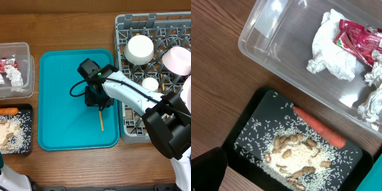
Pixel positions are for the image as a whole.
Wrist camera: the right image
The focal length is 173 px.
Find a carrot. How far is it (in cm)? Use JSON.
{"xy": [319, 127], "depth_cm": 34.6}
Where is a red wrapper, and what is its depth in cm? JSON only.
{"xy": [367, 41], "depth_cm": 31.1}
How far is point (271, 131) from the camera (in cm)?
37.6
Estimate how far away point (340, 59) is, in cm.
32.5
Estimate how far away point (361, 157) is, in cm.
36.9
